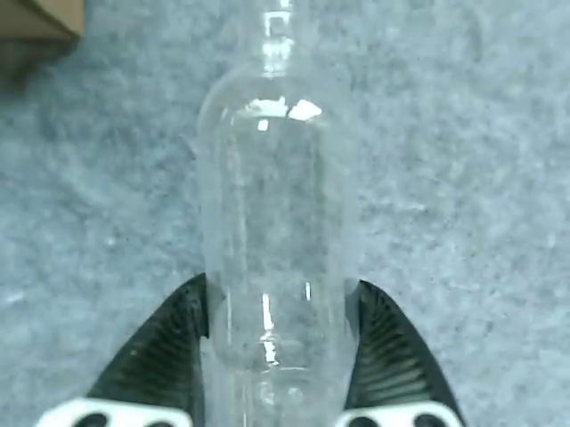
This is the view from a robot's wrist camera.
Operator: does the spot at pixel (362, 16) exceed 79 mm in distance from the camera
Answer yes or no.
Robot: Yes
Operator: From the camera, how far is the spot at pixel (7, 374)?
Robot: The estimated depth of the spot at pixel (7, 374) from the camera is 175 mm.
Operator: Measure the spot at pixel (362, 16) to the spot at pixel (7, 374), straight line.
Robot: A straight line from the spot at pixel (362, 16) to the spot at pixel (7, 374) would be 212 mm long.
